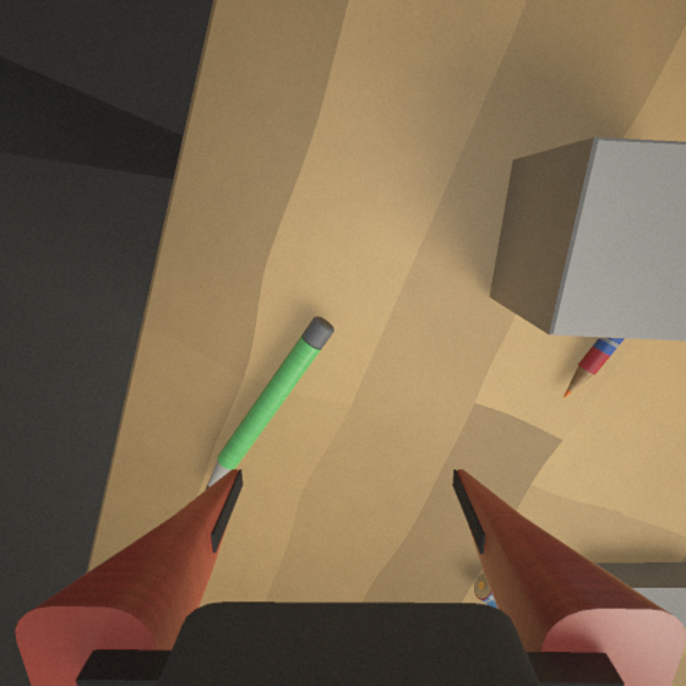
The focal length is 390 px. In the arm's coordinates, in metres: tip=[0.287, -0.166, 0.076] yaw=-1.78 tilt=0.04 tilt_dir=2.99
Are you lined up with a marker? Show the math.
Marker: pixel (272, 396)
Going straight down, the gripper lands at: (346, 387)
Gap right in the picture: about -0.036 m
Gap up in the picture: about 0.002 m
Picture right, in the arm's axes = (cos(yaw), sin(yaw)) = (cos(-1.78), sin(-1.78)) = (-0.208, -0.978)
Picture up, in the arm's axes = (-sin(yaw), cos(yaw)) = (0.978, -0.208)
Move = gap right * picture right + gap up * picture up = -0.036 * (-0.208, -0.978) + 0.002 * (0.978, -0.208) = (0.009, 0.035) m
Goal = tip + move = (0.287, -0.166) + (0.009, 0.035) = (0.296, -0.131) m
Distance to move = sqrt(0.009^2 + 0.035^2) = 0.036 m
Lined up (within 0.02 m)? 0.036 >= 0.02, so no
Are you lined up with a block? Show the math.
Block: pixel (597, 240)
Going straight down, the gripper lands at: (346, 387)
Gap right in the picture: about 0.074 m
Gap up in the picture: about 0.075 m
Picture right, in the arm's axes = (cos(yaw), sin(yaw)) = (cos(-1.78), sin(-1.78)) = (-0.208, -0.978)
Picture up, in the arm's axes = (-sin(yaw), cos(yaw)) = (0.978, -0.208)
Move = gap right * picture right + gap up * picture up = 0.074 * (-0.208, -0.978) + 0.075 * (0.978, -0.208) = (0.058, -0.088) m
Goal = tip + move = (0.287, -0.166) + (0.058, -0.088) = (0.345, -0.254) m
Distance to move = sqrt(0.058^2 + (-0.088)^2) = 0.105 m
Lined up (within 0.02 m)? 0.105 >= 0.02, so no
